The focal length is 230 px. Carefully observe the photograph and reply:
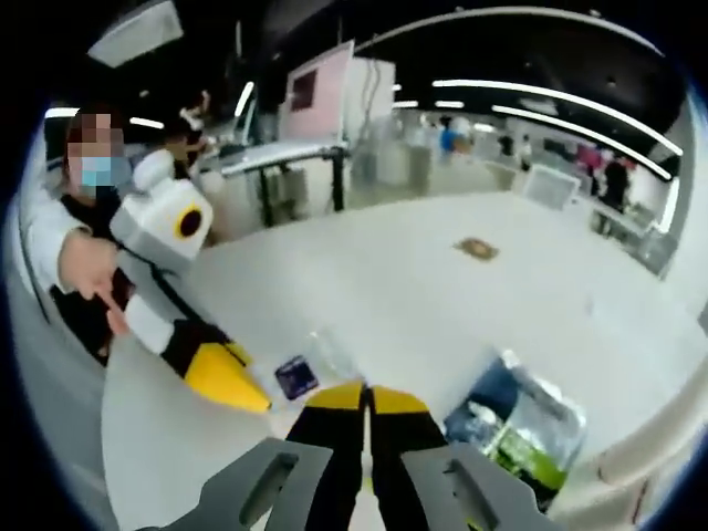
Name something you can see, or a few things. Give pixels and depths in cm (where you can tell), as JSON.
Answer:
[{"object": "green-printed packet", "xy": [521, 426], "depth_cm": 11.7}, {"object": "white table", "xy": [375, 276], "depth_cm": 28.2}, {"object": "small dark sachet", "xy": [297, 376]}]

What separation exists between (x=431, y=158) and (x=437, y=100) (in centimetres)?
231.9

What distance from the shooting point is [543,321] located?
212mm

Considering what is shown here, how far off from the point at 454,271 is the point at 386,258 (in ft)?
0.30

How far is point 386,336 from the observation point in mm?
204

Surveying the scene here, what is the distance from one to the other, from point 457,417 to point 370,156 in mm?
3757

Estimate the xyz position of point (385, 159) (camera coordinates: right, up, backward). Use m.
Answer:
(0.264, 1.719, -3.166)

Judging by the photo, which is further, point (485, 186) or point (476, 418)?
point (485, 186)

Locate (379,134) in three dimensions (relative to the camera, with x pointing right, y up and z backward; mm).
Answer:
(188, 2161, -3112)

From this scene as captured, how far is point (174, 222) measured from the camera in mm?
118

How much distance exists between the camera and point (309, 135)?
0.50 metres

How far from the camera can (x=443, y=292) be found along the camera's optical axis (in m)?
0.26

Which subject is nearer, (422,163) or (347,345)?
(347,345)

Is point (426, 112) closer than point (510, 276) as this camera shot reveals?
No

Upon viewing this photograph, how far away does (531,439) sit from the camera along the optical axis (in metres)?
0.11

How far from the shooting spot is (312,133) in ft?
1.60

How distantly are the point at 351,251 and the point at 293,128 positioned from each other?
0.49 metres

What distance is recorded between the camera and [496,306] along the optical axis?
0.23m
